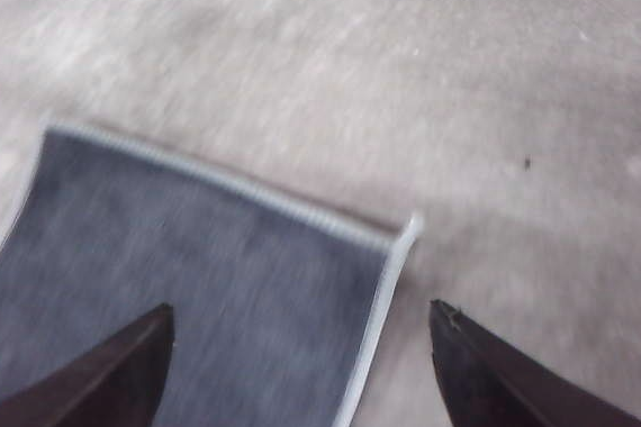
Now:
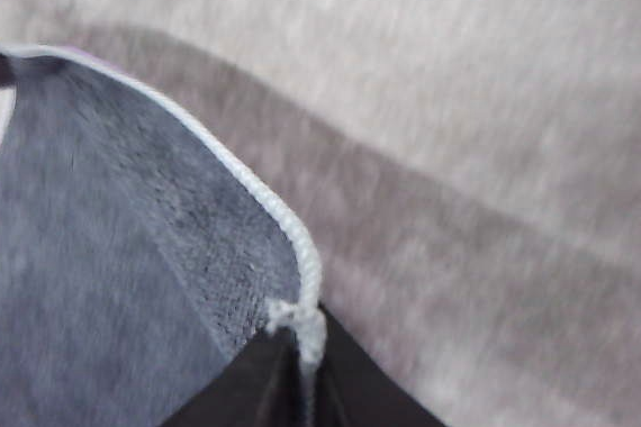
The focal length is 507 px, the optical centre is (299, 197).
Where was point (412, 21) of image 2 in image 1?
[334, 159]
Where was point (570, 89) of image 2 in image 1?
[427, 195]
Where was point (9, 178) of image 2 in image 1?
[10, 280]
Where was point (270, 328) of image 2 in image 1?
on the gripper
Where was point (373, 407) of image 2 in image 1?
on the gripper
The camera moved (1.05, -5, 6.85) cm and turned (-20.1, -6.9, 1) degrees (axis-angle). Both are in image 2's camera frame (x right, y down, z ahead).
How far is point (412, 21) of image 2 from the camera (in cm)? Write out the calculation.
Match in image 1: (334, 159)
Lens distortion: small
With the camera's turn undone = (334, 159) rotated by (20.1, 6.9, -1) degrees = (401, -37)
Disparity in y = -37 - 21 = -58 px
Pixels from centre = -37 - 197 = -234 px
Depth = (focal length * move down - pixels from centre * move ahead) / disparity = (507 * (-5) - (-234) * 6.85) / (-58) = (-2535 - (-1602.9)) / (-58) = -932.1 / (-58) = 16.1 cm
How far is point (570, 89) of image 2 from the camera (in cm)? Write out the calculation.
Match in image 1: (427, 195)
Lens distortion: small
With the camera's turn undone = (427, 195) rotated by (20.1, 6.9, -1) degrees = (505, 2)
Disparity in y = 2 - 89 = -87 px
Pixels from centre = 2 - 197 = -195 px
Depth = (focal length * move down - pixels from centre * move ahead) / disparity = (507 * (-5) - (-195) * 6.85) / (-87) = (-2535 - (-1335.75)) / (-87) = -1199.25 / (-87) = 13.8 cm
